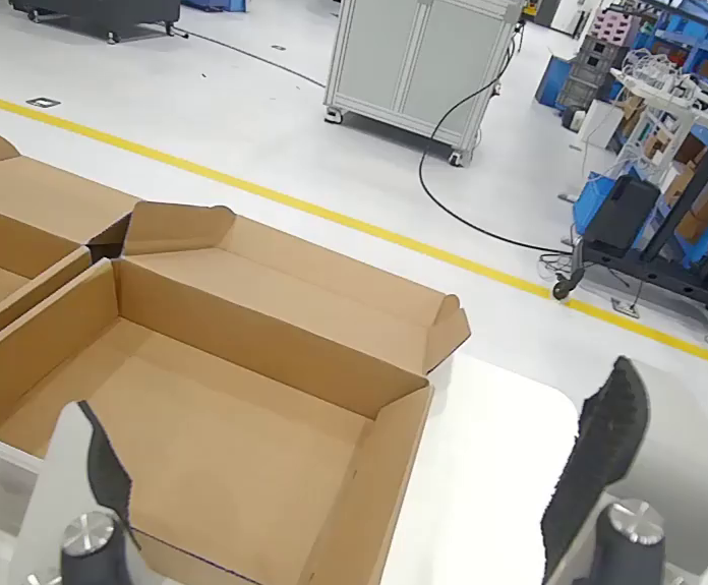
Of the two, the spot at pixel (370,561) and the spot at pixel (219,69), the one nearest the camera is the spot at pixel (370,561).
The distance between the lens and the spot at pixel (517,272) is 2.13 m.
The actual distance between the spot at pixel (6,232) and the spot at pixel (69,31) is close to 3.83 m.
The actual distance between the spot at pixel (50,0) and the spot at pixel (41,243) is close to 3.90 m.
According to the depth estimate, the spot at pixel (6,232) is 0.50 m from the camera.
